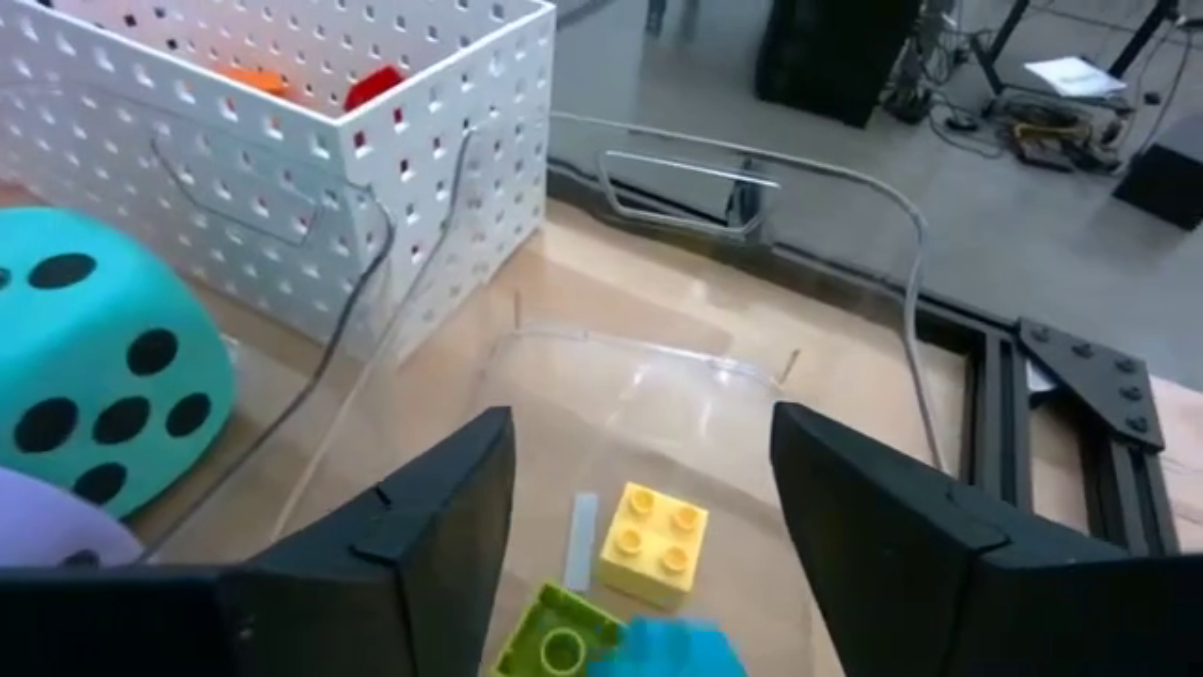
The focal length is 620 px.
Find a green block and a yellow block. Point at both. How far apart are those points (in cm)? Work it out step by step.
Green block: at (566, 636), depth ≈ 18.6 cm
Yellow block: at (649, 555), depth ≈ 21.7 cm
Gap across the image ≈ 3.1 cm
Depth gap = 21.7 - 18.6 = 3.1 cm
Straight-line distance = √(gap across the image² + depth gap²) = √(3.1² + 3.1²) = 4.4 cm
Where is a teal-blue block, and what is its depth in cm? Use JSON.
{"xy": [115, 358], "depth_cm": 18.5}
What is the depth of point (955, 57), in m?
2.565
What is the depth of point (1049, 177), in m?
2.280
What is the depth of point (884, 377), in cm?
31.1
